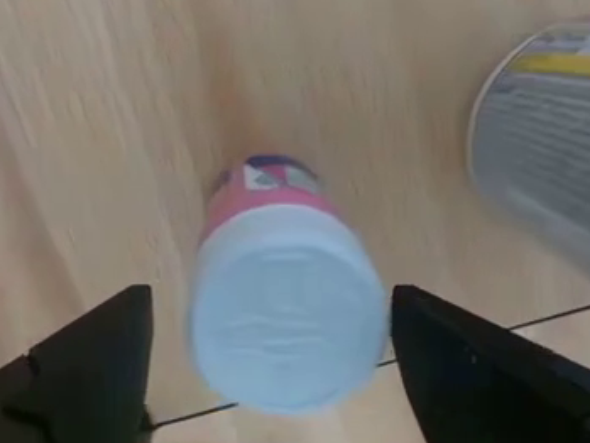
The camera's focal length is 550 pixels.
Work out how far left or right the pinkish bottle is from the claw. Report lengths in centimetres.
=> 0.1 centimeters to the right
